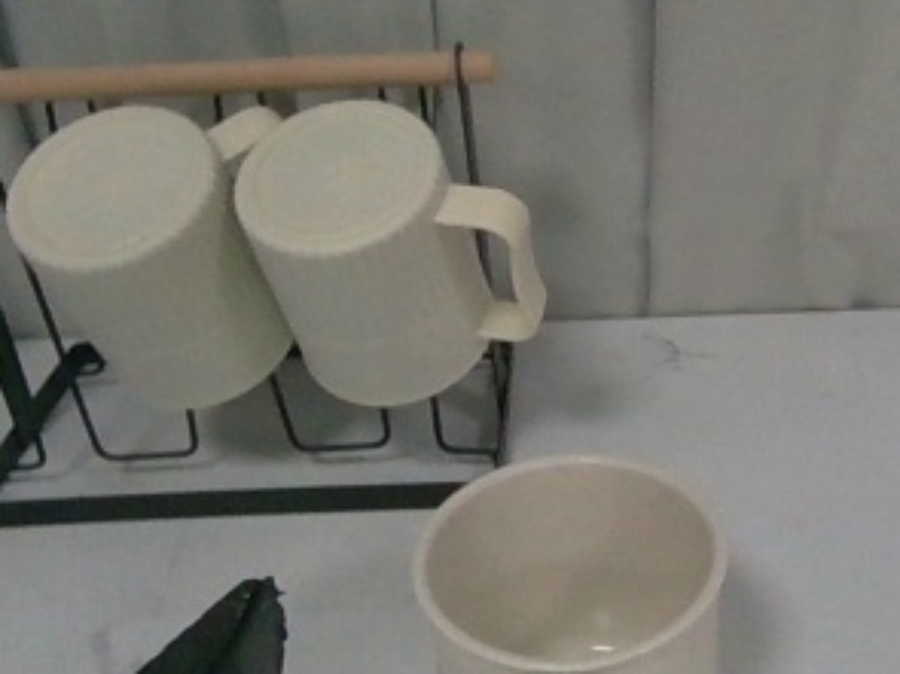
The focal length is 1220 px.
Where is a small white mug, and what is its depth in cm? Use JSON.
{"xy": [117, 208], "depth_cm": 40.5}
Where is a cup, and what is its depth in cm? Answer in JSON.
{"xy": [572, 571], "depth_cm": 42.1}
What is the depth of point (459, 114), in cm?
49.6
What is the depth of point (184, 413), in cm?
54.1
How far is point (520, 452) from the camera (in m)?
0.537
